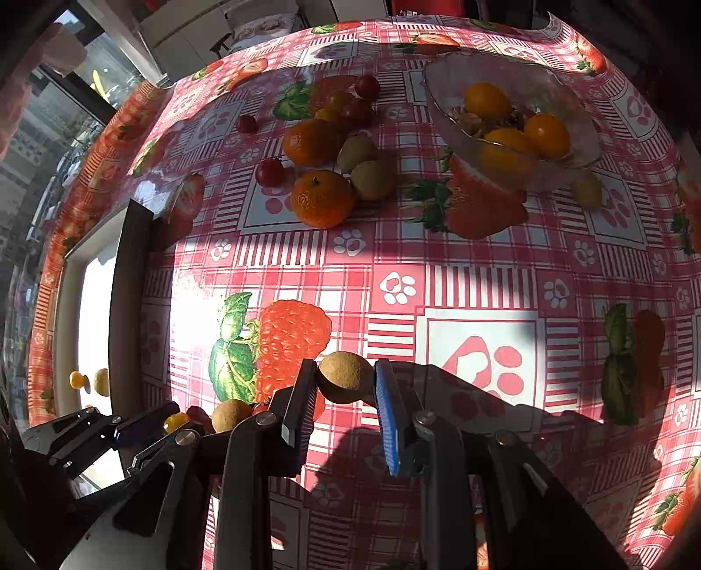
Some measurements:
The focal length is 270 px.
How far does the camera sit from the tan longan at pixel (x=344, y=377)? Give it in inches. No need to be exact. 4
Give me the range from the camera to the point at (x=512, y=188). Give it in inches. No need to be exact. 5
The point at (x=161, y=154) farther than the point at (x=526, y=272) by? Give it in inches. No need to be exact. 5
What's nearer the camera in this picture, the point at (x=138, y=440) or the point at (x=224, y=234)? point at (x=138, y=440)
